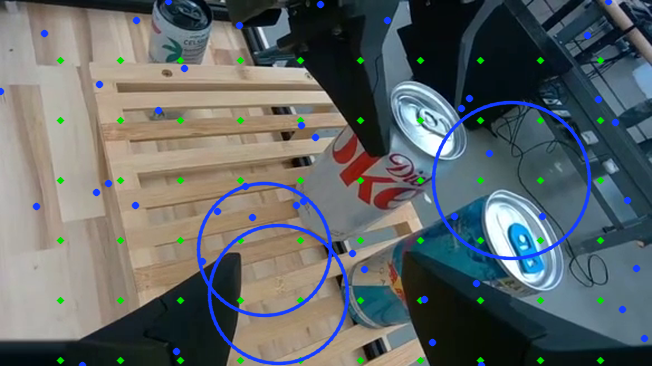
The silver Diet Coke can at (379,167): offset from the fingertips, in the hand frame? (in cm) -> right by 3.8 cm, up by 0.3 cm, forward by 10.1 cm
